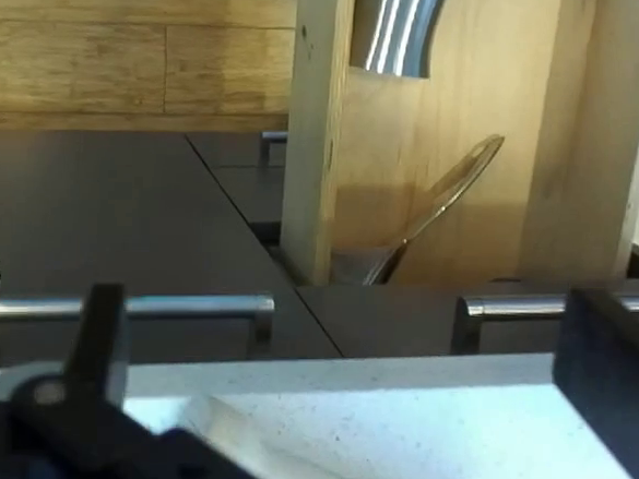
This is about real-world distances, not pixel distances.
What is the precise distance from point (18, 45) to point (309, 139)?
721mm

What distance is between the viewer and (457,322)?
526 mm

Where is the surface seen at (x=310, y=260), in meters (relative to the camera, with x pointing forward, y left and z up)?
(0.704, 0.009, -0.018)

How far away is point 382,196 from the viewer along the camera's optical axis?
2.443 feet

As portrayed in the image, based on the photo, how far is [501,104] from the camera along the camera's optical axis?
0.751 metres

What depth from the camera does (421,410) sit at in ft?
1.386

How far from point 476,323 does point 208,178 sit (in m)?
0.496

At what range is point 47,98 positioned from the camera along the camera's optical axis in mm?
1233

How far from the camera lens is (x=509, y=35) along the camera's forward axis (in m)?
0.731

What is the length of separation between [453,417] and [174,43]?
3.201ft

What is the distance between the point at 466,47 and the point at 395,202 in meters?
0.148

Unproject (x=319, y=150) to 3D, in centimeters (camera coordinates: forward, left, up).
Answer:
(67.0, 0.1, 7.4)

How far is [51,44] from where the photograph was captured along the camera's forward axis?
3.976ft

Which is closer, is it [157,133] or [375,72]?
[375,72]

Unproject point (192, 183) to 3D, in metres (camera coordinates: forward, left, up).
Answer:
(0.917, 0.147, 0.065)

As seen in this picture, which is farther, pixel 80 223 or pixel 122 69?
pixel 122 69

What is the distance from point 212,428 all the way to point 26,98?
3.246 feet

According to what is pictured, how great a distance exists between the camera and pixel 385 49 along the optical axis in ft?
2.107

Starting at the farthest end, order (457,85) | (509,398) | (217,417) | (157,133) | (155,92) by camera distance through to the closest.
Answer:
(155,92) > (157,133) > (457,85) > (509,398) > (217,417)

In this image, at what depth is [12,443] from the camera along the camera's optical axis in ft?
0.347

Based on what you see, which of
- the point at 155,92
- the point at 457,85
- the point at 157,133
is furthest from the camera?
the point at 155,92

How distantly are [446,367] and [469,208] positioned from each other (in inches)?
13.85
